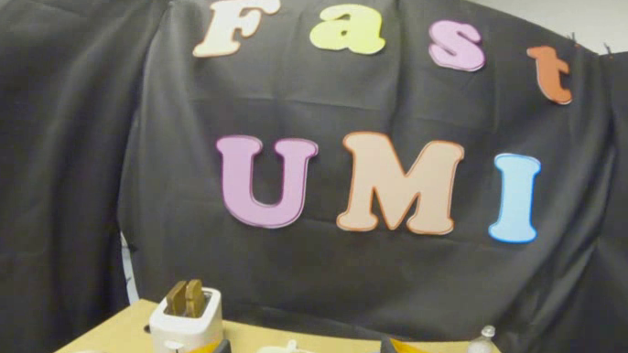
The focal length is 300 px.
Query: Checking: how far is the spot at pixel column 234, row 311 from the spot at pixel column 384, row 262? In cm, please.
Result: 51.8
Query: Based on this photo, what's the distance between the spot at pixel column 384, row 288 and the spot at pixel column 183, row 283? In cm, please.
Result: 56.8
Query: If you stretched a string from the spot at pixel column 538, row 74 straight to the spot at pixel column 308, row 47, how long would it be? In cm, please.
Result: 82.5
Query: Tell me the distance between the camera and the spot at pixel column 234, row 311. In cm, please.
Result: 85.9
